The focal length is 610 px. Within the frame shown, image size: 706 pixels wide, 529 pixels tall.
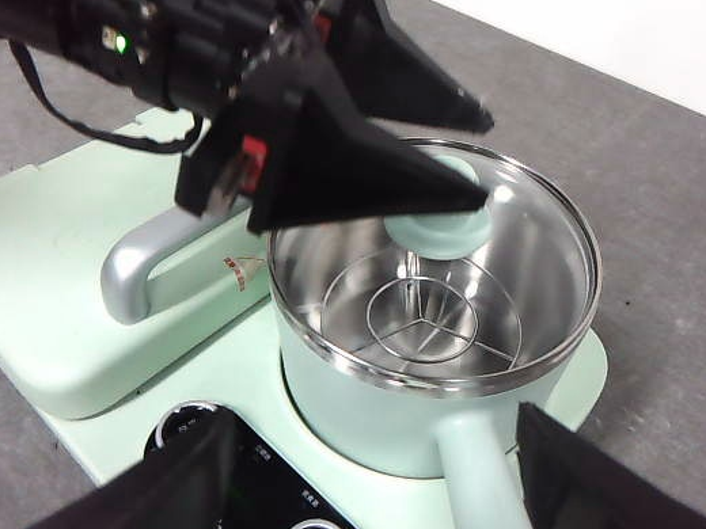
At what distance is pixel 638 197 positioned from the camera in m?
0.536

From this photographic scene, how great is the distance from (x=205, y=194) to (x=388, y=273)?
0.136 metres

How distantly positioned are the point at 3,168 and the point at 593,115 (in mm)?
554

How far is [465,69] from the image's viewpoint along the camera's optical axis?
26.59 inches

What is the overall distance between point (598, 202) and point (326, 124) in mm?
397

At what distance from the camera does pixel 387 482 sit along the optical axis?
30.1 centimetres

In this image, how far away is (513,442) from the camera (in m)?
0.284

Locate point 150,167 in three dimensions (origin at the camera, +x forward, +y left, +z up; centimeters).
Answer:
(40.9, 13.3, 6.3)

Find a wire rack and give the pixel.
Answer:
(440,316)

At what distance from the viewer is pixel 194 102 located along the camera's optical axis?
22.3 centimetres

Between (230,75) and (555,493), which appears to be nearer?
(555,493)

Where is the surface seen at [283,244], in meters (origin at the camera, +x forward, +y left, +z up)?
(0.303, 0.034, 0.010)

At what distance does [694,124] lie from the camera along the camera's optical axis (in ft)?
2.013

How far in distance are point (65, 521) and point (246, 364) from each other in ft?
0.874

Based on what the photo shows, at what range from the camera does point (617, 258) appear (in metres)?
0.484

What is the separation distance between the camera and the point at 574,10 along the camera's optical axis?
26.40 inches

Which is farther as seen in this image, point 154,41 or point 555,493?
point 154,41

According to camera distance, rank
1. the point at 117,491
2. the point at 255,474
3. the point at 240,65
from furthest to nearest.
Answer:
the point at 255,474
the point at 240,65
the point at 117,491
